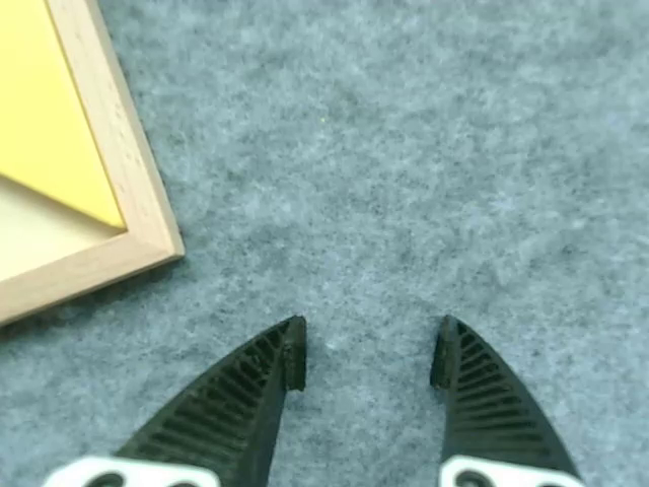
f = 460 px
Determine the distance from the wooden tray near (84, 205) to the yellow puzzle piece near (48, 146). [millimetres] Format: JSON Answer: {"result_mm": 17}
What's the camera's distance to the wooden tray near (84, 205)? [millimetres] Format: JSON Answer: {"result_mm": 116}
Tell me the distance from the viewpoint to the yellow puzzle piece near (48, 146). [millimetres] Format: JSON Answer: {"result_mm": 116}
